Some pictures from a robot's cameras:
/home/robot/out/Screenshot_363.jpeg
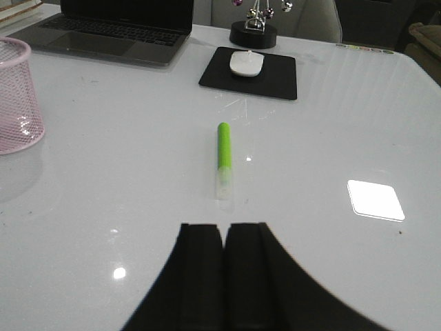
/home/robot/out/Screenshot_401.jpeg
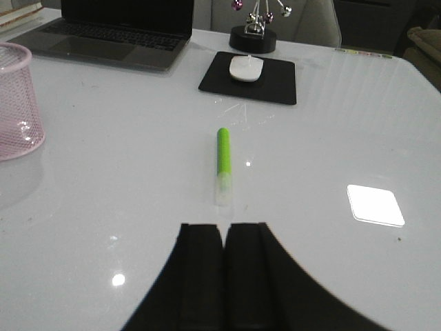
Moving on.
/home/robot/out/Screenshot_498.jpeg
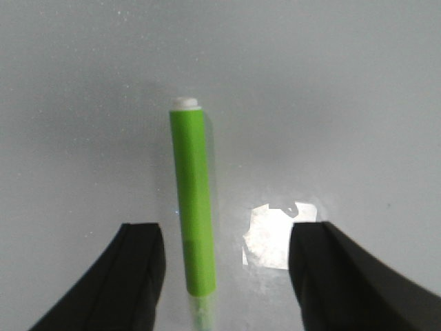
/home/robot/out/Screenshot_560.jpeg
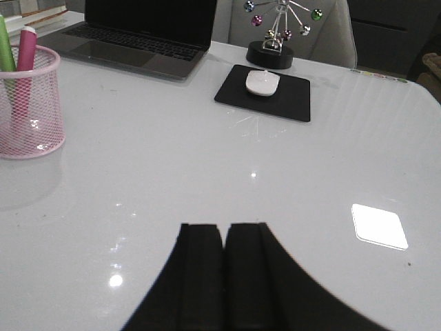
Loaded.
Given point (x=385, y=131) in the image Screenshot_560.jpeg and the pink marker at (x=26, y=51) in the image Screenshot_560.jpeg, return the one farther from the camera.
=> Farther: point (x=385, y=131) in the image Screenshot_560.jpeg
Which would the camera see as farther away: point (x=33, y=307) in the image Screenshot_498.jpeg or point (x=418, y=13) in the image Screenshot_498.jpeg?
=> Looks like point (x=33, y=307) in the image Screenshot_498.jpeg.
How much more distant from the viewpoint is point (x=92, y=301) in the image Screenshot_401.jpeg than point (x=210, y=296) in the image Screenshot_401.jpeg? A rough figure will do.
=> Around 0.17 metres deeper.
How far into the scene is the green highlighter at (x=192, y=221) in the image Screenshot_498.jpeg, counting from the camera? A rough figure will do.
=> Maybe 0.16 metres.
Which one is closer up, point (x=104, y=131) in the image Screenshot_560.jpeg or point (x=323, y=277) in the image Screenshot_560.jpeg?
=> Looks like point (x=323, y=277) in the image Screenshot_560.jpeg.
